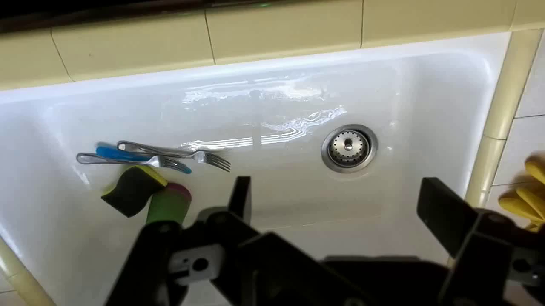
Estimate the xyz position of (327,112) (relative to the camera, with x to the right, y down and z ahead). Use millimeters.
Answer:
(96, -78, 578)

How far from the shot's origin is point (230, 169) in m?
0.631

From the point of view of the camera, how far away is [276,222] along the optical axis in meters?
0.706

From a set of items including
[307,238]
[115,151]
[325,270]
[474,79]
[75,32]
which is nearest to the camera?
[325,270]

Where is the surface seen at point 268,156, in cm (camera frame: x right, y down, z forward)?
(-1.2, 0.4, 62.2)

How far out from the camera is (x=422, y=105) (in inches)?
21.41

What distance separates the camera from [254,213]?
69.0 cm

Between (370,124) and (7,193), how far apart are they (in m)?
0.621

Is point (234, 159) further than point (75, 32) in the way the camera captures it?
Yes

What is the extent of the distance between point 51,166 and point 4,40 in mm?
306

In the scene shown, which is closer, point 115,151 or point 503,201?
point 503,201

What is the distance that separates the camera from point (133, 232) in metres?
0.683

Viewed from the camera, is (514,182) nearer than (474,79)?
No

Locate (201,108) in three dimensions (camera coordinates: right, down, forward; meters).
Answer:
(-0.131, -0.082, 0.557)

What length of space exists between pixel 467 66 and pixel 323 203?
388mm

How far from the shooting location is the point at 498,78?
40.2cm

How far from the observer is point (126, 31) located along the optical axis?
12.93 inches

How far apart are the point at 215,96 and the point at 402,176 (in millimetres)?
414

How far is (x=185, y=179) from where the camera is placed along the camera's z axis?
633mm

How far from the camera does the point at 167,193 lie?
61.3 cm

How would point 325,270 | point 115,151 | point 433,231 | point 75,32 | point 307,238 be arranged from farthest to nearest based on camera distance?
point 307,238 > point 115,151 > point 75,32 > point 433,231 > point 325,270

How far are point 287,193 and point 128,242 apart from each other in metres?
0.367

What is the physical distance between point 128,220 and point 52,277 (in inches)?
6.22
